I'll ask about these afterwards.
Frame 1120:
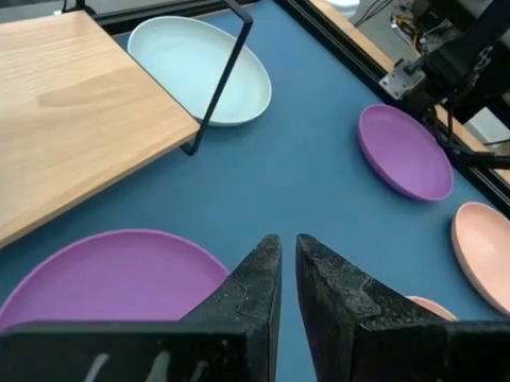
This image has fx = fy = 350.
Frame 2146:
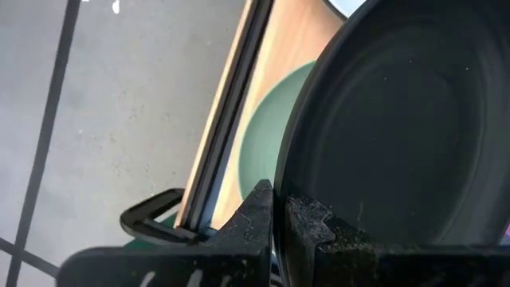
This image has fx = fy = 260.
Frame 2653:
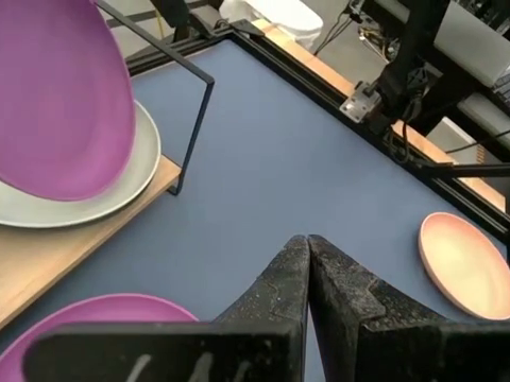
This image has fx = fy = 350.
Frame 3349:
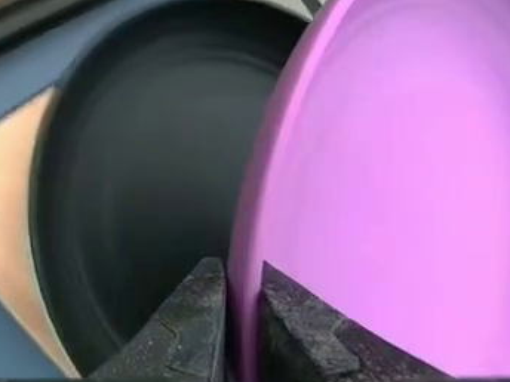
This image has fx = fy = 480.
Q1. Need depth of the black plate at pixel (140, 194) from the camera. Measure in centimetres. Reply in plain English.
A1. The image puts the black plate at pixel (140, 194) at a depth of 17.8 centimetres.

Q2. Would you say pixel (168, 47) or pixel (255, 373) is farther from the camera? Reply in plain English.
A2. Between pixel (168, 47) and pixel (255, 373), the object deeper in the scene is pixel (168, 47).

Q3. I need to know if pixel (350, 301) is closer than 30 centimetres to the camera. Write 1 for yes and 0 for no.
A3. 1

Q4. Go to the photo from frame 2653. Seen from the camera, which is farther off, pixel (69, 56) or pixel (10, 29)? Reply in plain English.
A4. Of the two, pixel (69, 56) and pixel (10, 29), the farther is pixel (69, 56).

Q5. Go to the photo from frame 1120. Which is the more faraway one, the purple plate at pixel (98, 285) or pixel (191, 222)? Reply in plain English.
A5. Between pixel (191, 222) and the purple plate at pixel (98, 285), the one that lies farther from the camera is pixel (191, 222).

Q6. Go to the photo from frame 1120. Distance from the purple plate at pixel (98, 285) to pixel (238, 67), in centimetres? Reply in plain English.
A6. As the crow flies, pixel (238, 67) to the purple plate at pixel (98, 285) is 35.7 centimetres.

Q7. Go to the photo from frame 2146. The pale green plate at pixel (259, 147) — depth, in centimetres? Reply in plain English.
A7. Judging by eye, the pale green plate at pixel (259, 147) is 23.4 centimetres from the camera.

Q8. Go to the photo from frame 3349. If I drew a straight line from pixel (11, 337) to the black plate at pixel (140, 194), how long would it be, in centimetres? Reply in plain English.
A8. Pixel (11, 337) and the black plate at pixel (140, 194) are 9.4 centimetres apart.

